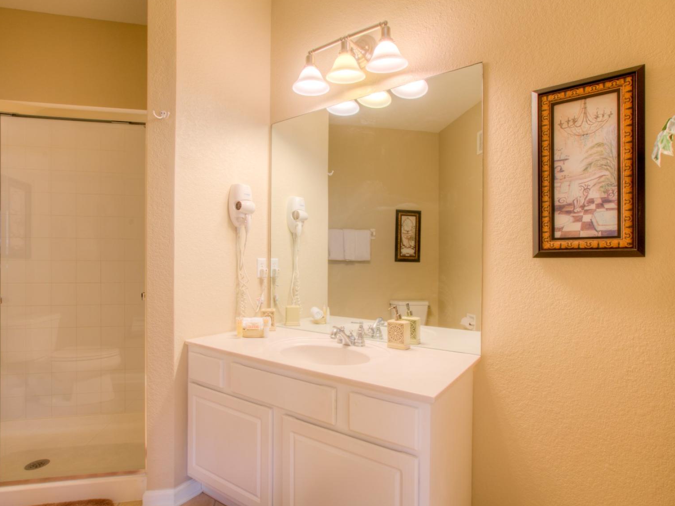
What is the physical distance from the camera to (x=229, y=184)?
2045mm

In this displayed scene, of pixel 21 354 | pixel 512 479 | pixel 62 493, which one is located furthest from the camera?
pixel 21 354

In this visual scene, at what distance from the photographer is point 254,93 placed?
2217 millimetres

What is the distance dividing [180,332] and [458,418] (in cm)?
133

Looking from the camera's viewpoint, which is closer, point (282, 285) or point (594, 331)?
point (594, 331)

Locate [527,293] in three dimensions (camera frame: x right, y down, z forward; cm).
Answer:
(76, 16, 147)

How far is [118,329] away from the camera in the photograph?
245 centimetres

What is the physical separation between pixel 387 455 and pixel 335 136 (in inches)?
61.3

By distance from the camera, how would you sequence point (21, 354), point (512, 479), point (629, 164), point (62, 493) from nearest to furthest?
point (629, 164) → point (512, 479) → point (62, 493) → point (21, 354)

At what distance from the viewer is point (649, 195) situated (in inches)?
48.9

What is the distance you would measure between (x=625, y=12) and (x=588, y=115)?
35 centimetres

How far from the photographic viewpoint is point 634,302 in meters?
1.27

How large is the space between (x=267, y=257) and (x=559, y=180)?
5.19 feet

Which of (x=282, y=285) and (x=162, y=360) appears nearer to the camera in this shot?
(x=162, y=360)

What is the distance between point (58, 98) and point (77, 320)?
4.89 ft

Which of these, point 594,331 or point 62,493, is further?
point 62,493

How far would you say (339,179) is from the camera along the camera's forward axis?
202 cm

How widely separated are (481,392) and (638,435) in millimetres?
514

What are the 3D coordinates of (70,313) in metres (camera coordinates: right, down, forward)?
(-1.77, 0.40, 2.40)

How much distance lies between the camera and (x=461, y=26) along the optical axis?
1630 mm

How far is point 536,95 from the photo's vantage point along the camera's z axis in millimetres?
1435

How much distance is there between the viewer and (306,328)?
211cm

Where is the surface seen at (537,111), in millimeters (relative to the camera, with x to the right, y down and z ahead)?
(775, -548, 1430)
